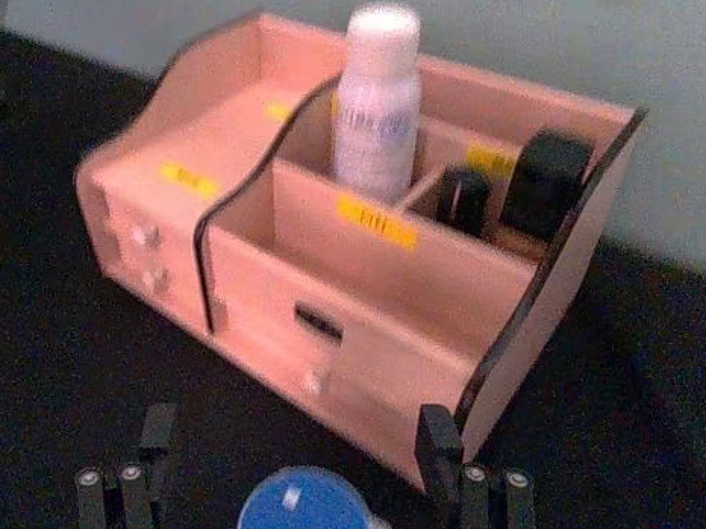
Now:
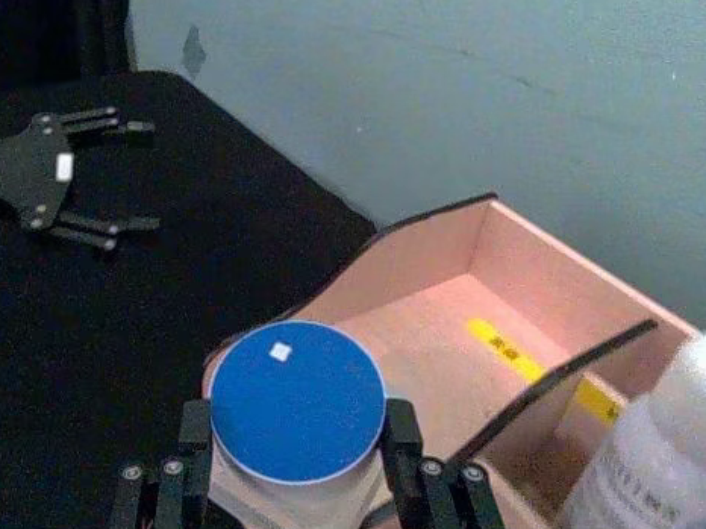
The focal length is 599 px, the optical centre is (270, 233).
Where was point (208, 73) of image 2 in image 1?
[13, 7]
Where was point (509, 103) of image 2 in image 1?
out of view
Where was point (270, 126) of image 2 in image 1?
[86, 41]
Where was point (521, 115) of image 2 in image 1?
out of view
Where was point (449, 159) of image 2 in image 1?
[234, 14]
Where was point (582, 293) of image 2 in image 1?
[331, 58]
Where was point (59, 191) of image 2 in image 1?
out of view
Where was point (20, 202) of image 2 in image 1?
out of view
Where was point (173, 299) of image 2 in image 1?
[39, 181]
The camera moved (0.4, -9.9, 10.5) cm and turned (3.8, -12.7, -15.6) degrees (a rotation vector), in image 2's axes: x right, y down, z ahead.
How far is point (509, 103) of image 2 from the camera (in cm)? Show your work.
Match in image 1: out of view, so can't triangulate
Depth by eye ≈ 40.7 cm
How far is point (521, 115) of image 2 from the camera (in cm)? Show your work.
Match in image 1: out of view, so can't triangulate
Depth by eye ≈ 40.2 cm
